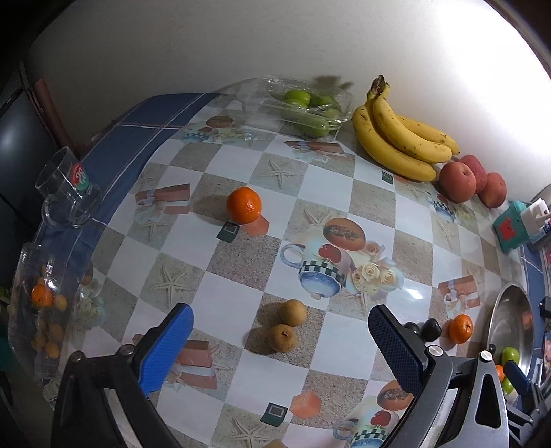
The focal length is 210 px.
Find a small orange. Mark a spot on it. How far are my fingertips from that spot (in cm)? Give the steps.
Where the fingertips would meet: pixel (278, 297), depth ≈ 13.1 cm
Small orange: pixel (243, 204), depth ≈ 21.6 cm
Forward = object depth - fingertip depth = 21.6 - 13.1 = 8.5 cm
Right of the fingertips ≈ -3.6 cm
Down from the fingertips ≈ -7.4 cm
Total distance = √(forward² + right² + down²) = √(8.5² + (-3.6)² + (-7.4)²) = 11.8 cm
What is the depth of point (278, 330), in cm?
17.4
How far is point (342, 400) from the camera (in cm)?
16.2
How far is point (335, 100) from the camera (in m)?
0.316
